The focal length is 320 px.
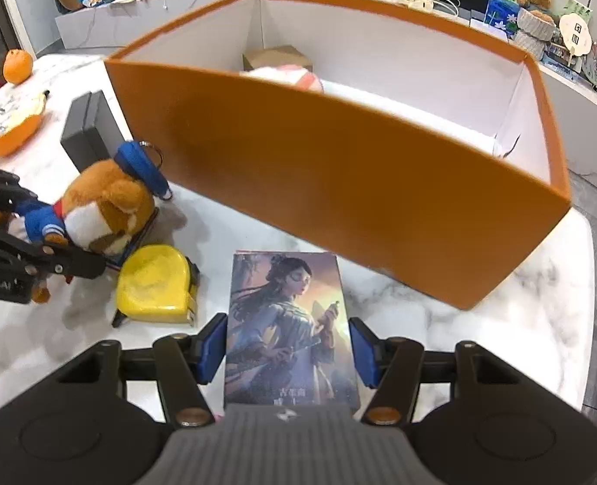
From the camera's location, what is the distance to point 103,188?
16.3 cm

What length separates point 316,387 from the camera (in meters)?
0.111

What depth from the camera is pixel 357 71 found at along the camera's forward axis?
1.047 ft

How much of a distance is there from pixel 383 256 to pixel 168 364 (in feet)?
0.475

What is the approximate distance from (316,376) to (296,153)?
0.351 feet

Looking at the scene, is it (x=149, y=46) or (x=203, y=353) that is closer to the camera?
(x=203, y=353)

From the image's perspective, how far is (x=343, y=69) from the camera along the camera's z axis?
0.325 m

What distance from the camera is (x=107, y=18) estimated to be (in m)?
1.336

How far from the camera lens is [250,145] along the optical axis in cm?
17.5

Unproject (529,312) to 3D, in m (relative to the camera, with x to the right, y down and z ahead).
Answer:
(0.174, 0.052, 0.195)

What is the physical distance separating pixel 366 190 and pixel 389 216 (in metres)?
0.019

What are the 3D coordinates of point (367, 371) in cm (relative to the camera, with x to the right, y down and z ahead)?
(2.4, 4.4, 10.3)

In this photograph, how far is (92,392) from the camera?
0.055m

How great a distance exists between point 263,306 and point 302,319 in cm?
1.7

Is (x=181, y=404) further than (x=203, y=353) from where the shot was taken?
No

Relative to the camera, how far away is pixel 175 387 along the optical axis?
0.066 meters

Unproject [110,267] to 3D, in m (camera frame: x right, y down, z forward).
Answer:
(-0.138, 0.018, 0.211)

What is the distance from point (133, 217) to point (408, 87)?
0.290 metres

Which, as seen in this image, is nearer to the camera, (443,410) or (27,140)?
(443,410)

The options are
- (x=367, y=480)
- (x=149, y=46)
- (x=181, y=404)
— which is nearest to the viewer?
(x=367, y=480)

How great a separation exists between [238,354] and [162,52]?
0.249m

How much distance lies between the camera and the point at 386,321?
0.196m

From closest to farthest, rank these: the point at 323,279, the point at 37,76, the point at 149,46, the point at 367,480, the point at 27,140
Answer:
the point at 367,480 → the point at 323,279 → the point at 149,46 → the point at 27,140 → the point at 37,76
